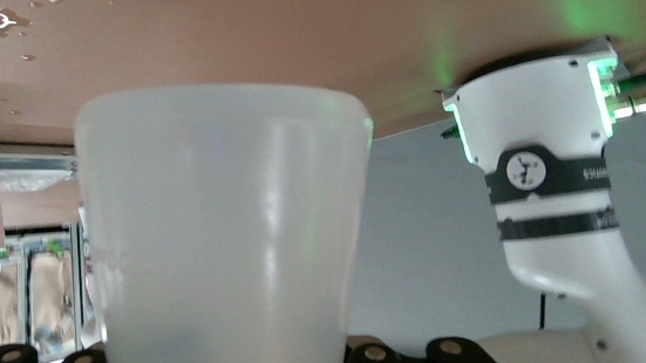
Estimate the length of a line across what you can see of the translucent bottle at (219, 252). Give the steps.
True size ≈ 6.9 cm
Opposite edges: (90, 252), (354, 252)
Size in pixels = 354 - 90 = 264 px
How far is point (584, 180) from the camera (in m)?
0.453
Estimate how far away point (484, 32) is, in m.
0.406
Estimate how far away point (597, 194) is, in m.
0.456
